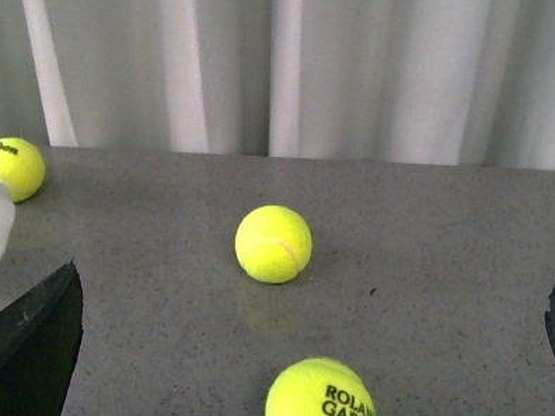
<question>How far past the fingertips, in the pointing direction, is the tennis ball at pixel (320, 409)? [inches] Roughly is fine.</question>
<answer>around 5 inches</answer>
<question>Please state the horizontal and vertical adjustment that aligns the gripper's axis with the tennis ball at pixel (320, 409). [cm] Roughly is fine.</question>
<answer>right 3 centimetres, then down 22 centimetres</answer>
